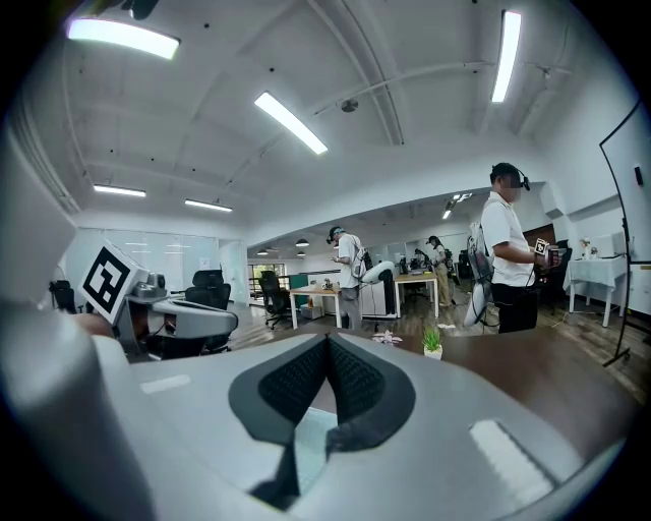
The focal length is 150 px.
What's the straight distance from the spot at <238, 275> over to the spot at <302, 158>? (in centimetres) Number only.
421
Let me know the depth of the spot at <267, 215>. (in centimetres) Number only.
455
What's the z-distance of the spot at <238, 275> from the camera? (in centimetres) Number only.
486
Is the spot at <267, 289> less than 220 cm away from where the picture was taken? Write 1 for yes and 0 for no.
0
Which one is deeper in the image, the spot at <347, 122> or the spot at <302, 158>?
spot at <302, 158>
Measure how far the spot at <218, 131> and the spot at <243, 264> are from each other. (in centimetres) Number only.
397
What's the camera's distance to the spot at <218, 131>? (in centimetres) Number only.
200
